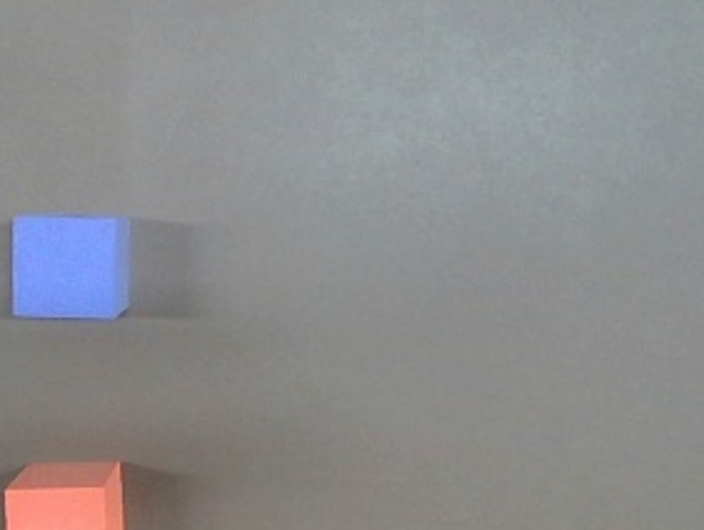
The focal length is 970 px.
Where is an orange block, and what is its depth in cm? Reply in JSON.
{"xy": [66, 523], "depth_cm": 59.7}
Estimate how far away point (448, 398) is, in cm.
64.8
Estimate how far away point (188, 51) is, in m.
0.619
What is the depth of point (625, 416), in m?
0.648
